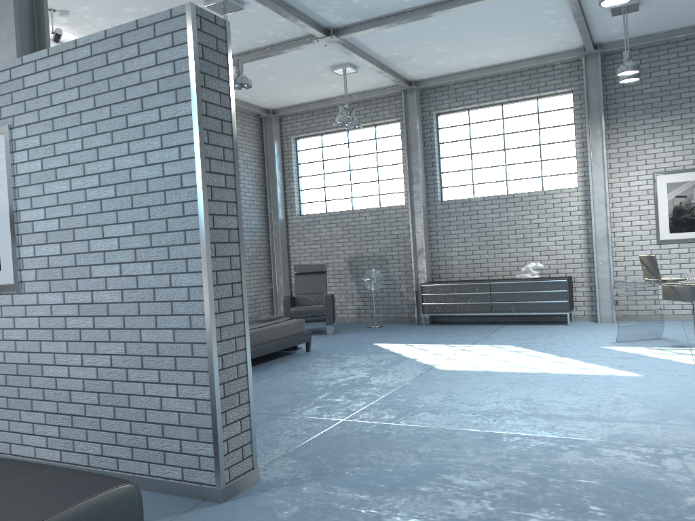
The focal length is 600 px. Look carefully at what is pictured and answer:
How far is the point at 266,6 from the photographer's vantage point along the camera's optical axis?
250 inches

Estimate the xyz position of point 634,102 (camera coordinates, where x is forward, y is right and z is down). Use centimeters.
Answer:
(864, 413, -227)

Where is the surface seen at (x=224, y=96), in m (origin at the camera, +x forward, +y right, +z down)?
(3.20, -0.65, -0.87)

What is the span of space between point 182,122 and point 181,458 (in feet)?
5.66

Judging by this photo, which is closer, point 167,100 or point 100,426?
point 167,100

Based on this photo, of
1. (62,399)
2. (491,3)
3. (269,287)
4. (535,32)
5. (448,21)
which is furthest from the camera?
(269,287)

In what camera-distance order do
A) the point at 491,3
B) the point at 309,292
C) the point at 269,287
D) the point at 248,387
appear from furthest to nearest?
1. the point at 269,287
2. the point at 309,292
3. the point at 491,3
4. the point at 248,387

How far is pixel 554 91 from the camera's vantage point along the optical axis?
914 cm

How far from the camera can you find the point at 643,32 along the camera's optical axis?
27.1 feet

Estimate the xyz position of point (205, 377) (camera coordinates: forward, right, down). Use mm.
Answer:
(3031, -716, 590)

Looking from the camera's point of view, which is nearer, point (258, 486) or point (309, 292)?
point (258, 486)

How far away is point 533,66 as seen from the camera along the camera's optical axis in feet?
29.8

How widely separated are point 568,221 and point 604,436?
5974 mm

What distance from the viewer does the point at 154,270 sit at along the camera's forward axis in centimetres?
316

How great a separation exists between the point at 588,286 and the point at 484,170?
2.46m

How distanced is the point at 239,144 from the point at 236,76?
421 cm

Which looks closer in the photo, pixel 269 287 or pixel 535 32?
pixel 535 32

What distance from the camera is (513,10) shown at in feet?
23.6

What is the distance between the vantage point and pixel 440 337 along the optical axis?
8249 mm

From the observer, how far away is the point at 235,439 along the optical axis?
3131 millimetres

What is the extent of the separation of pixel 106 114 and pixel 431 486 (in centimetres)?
262

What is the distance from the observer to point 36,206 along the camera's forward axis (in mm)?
3575

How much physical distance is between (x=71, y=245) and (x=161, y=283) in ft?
2.35
